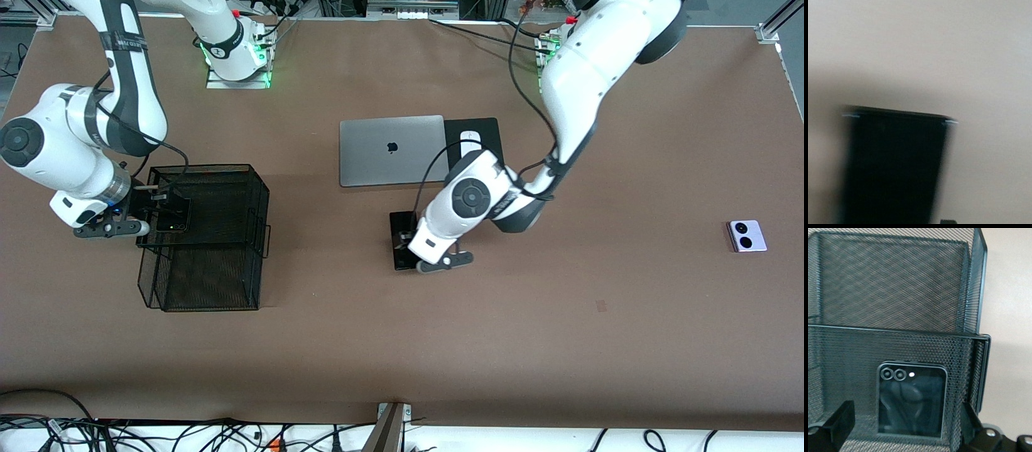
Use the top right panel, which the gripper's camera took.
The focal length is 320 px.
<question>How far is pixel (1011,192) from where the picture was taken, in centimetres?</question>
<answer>About 26.5 cm</answer>
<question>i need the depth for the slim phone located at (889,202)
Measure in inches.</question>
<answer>About 7.9 in</answer>
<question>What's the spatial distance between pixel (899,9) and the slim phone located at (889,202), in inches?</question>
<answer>About 4.8 in</answer>
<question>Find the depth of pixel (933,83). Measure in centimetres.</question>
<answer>About 21.9 cm</answer>
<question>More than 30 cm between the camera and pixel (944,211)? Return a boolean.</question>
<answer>False</answer>
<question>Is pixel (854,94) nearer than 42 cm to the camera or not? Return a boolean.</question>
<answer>True</answer>
